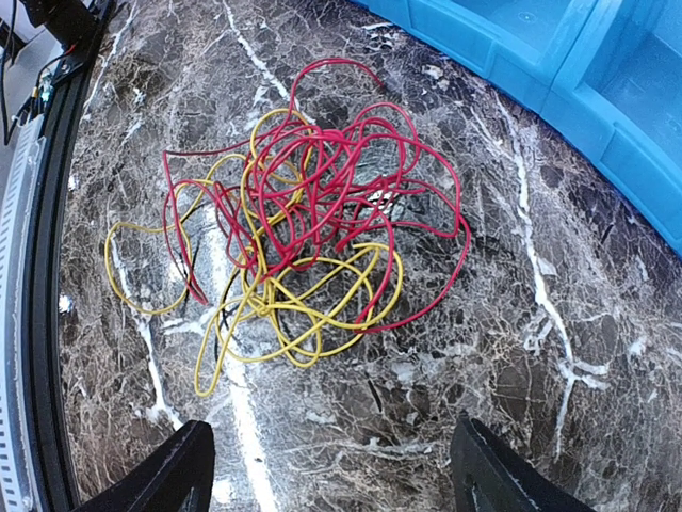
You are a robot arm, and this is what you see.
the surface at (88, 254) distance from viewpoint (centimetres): 24
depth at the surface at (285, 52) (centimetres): 27
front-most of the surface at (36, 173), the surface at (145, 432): surface at (145, 432)
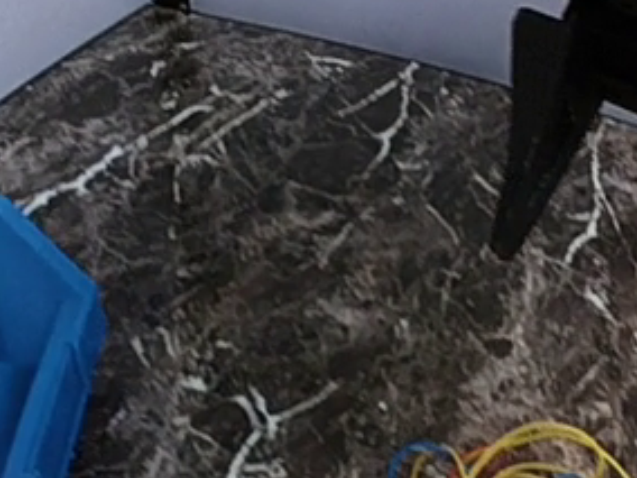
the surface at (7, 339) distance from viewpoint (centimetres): 39
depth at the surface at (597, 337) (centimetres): 43
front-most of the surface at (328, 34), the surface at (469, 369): surface at (469, 369)
